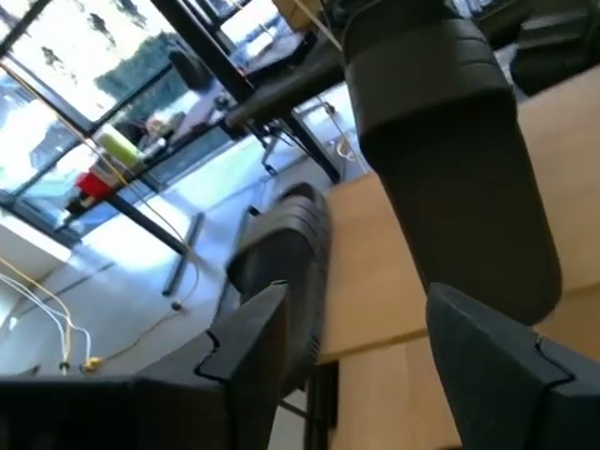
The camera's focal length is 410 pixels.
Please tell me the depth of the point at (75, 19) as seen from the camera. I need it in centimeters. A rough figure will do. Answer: around 303 centimeters
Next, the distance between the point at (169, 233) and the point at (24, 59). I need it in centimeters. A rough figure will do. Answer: around 184 centimeters
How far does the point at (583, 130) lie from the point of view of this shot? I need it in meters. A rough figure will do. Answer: around 0.30 meters
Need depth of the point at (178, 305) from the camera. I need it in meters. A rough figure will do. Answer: around 2.57 meters
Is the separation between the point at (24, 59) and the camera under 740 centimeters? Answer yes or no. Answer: yes
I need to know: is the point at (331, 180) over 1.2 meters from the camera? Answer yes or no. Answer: yes
